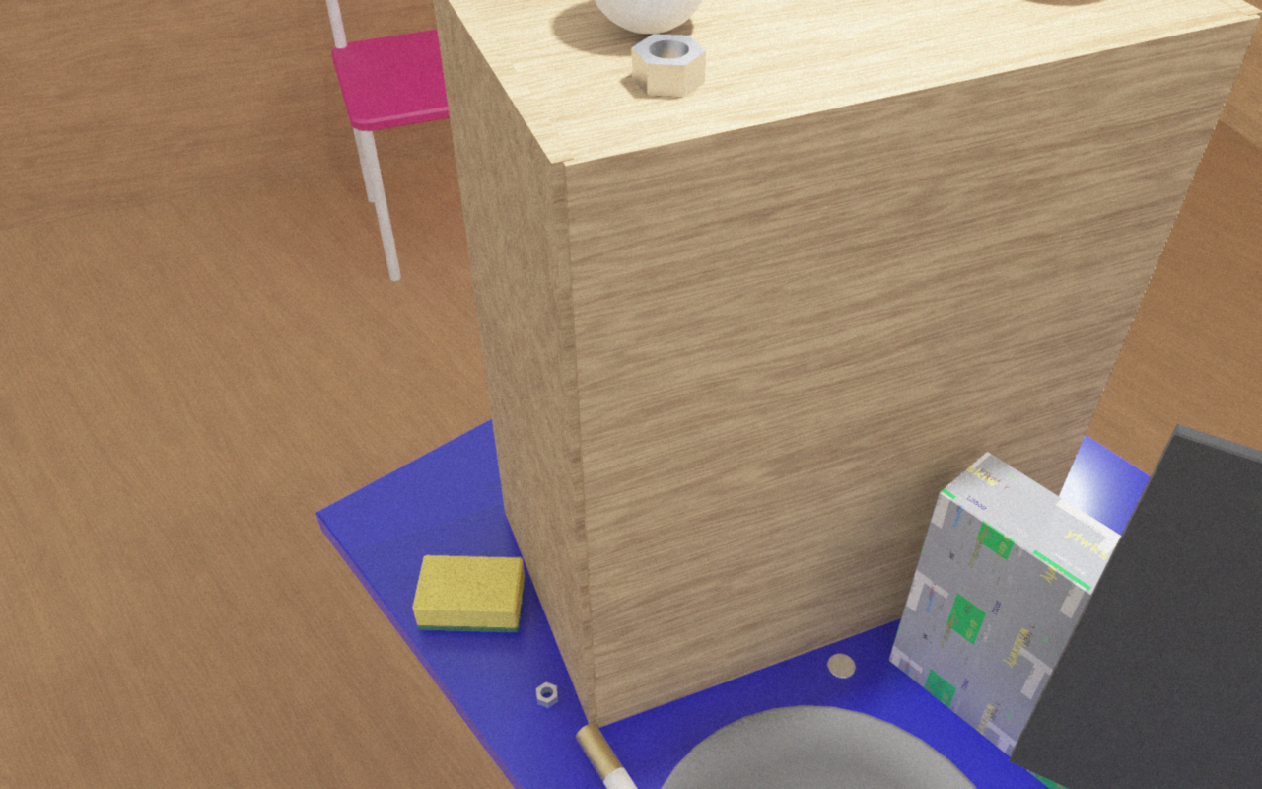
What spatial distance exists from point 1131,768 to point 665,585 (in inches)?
12.40

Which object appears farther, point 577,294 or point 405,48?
point 405,48

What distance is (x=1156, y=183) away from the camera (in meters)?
0.644

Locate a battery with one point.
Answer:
(603, 758)

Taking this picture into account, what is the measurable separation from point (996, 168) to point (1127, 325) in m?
0.224

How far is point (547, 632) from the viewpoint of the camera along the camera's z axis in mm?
895

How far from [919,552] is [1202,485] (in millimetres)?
347

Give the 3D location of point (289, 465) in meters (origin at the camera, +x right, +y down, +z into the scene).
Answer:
(-0.734, 0.151, 2.267)

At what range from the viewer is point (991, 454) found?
2.561ft

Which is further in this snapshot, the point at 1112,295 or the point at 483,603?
the point at 483,603

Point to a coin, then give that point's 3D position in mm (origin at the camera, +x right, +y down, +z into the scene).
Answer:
(841, 666), at (173, 223, 867)

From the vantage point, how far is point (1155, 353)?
2.504m

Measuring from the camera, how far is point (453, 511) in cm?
99.1

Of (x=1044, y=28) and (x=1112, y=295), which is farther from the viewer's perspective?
(x=1112, y=295)

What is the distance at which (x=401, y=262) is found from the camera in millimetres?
2781

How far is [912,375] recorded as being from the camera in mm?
680

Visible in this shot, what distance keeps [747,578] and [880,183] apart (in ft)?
1.070

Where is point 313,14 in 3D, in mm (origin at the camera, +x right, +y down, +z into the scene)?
(-839, -1002, 2784)

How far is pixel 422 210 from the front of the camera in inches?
116.30
